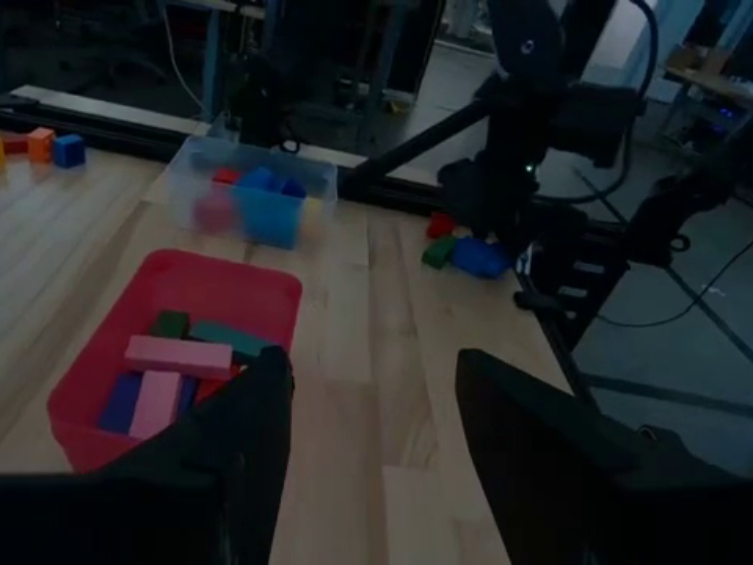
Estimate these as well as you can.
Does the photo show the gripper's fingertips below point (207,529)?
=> No
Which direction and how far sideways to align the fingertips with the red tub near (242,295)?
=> 9.0 centimetres left
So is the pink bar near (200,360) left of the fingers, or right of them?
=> Left
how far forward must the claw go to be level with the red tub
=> Approx. 30.8 centimetres
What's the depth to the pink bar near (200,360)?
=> Approx. 37.1 centimetres
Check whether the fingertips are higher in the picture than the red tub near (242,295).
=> No
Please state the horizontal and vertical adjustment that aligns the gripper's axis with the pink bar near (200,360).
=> 10.9 centimetres left / 12.1 centimetres down
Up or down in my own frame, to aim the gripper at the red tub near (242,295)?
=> Down
